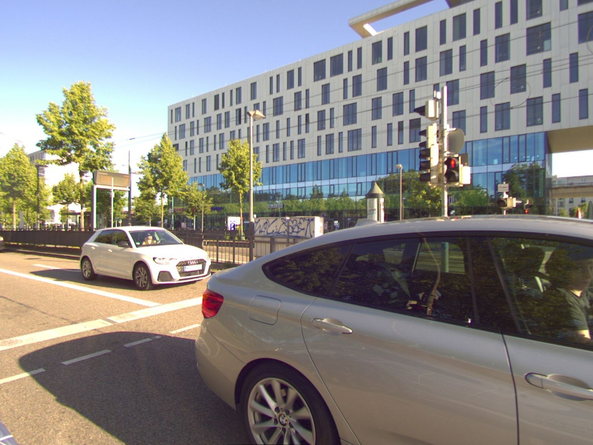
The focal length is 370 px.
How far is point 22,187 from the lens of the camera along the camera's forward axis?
2289cm

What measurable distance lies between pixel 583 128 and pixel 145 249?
41997 millimetres

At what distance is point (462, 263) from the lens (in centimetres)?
181

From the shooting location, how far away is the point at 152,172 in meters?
32.3

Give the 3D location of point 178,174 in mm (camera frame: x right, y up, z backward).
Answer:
(-10880, 4327, -33355)

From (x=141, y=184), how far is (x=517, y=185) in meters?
28.6

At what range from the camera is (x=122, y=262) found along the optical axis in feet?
27.9

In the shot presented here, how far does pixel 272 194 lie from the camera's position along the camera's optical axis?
5702 centimetres

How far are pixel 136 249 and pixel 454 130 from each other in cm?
781

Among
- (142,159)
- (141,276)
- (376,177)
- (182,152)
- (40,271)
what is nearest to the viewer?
(141,276)

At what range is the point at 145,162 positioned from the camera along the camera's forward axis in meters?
32.5

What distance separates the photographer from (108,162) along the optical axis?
1720 cm

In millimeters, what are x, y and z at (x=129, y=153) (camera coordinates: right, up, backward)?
(-16640, 6649, -35617)

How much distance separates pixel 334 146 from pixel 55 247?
38.9 meters

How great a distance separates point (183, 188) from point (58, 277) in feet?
79.1

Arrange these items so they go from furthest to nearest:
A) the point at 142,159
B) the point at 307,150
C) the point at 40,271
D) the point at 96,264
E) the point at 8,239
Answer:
the point at 307,150 → the point at 142,159 → the point at 8,239 → the point at 40,271 → the point at 96,264

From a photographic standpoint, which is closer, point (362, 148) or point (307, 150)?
point (362, 148)

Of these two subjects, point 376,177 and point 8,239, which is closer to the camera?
point 8,239

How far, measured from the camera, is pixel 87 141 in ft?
55.0

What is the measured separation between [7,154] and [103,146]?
37.1ft

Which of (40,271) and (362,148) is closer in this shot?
(40,271)

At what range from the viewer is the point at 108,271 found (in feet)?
28.7

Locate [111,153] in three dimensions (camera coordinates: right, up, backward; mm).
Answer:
(-9102, 3285, -17520)
